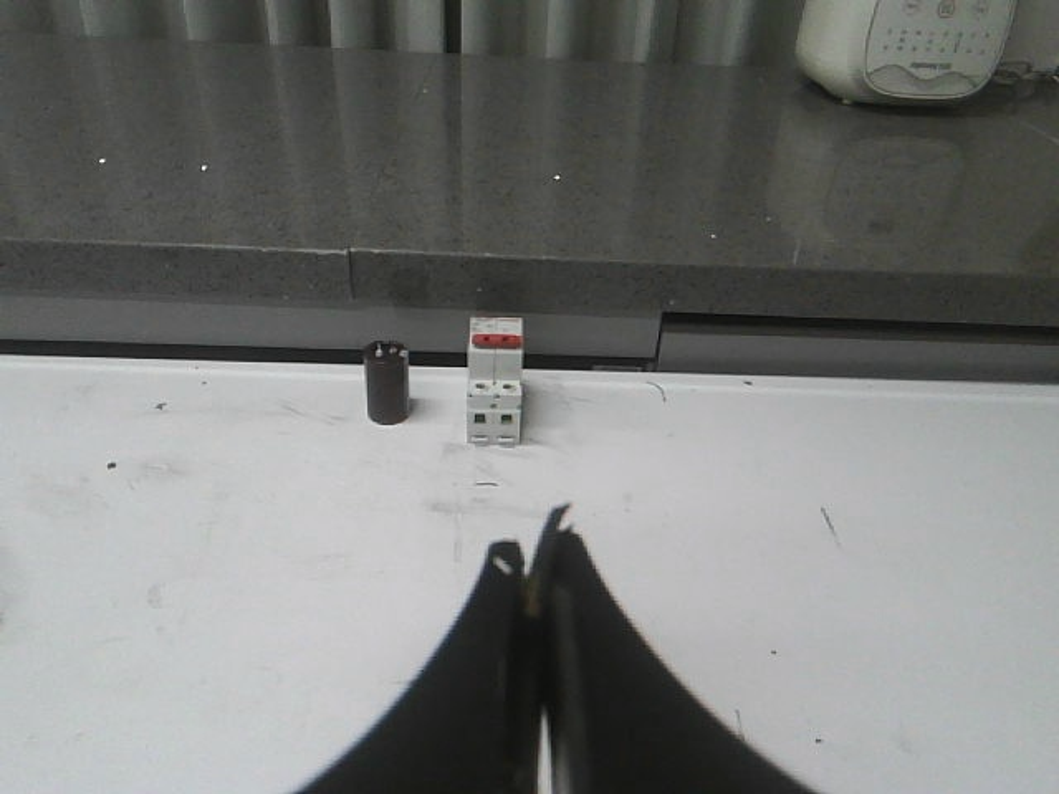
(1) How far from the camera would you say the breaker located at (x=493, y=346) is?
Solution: It's 51.5cm away.
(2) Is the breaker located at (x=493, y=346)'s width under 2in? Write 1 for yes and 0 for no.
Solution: 1
